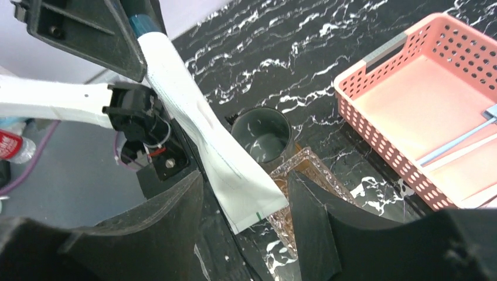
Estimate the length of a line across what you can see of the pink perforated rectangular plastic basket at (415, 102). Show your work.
Physical size: about 25.6 cm
Edge pixels: (415, 24), (415, 189)
Size in pixels = 189 - 24 = 165 px
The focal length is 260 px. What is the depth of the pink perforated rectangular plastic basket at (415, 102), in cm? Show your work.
Distance from the camera = focal length * physical size / size in pixels = 260 * 25.6 / 165 = 40.3 cm
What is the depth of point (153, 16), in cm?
20.2
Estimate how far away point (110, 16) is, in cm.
17.0
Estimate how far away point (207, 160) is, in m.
0.167
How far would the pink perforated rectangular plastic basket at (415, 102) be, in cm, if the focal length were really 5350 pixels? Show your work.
Distance from the camera = focal length * physical size / size in pixels = 5350 * 25.6 / 165 = 830.1 cm
